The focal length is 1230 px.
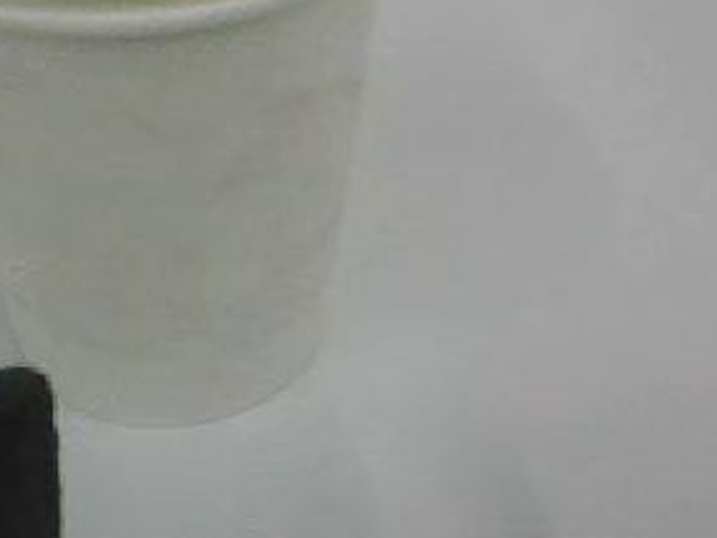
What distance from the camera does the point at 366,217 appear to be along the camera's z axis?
249mm

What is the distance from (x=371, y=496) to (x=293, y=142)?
60mm

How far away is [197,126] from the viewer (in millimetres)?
159

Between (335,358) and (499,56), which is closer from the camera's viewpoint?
(335,358)

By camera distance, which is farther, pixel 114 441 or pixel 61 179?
pixel 114 441

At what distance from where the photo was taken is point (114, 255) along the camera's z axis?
0.18 metres

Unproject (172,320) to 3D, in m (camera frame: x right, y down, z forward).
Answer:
(-0.028, 0.008, 0.189)

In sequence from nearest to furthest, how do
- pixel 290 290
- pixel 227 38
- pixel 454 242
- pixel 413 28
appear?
1. pixel 227 38
2. pixel 290 290
3. pixel 454 242
4. pixel 413 28

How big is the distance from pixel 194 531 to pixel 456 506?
4.0cm

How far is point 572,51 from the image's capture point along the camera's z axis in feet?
0.98

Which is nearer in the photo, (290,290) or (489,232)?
(290,290)

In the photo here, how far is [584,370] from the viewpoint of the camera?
22.0 cm

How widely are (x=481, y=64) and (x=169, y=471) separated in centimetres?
13.5

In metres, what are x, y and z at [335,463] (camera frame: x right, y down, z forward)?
(-0.004, 0.031, 0.203)

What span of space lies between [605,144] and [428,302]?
0.07 m

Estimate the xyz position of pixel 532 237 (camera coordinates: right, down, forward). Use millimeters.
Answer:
(35, -6, 245)

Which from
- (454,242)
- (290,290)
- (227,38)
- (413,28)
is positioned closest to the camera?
(227,38)

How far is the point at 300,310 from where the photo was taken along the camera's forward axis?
0.20 meters

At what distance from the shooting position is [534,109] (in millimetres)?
279

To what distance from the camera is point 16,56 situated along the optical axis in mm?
149

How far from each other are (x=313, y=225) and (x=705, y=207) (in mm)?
101

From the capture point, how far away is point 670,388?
217 mm
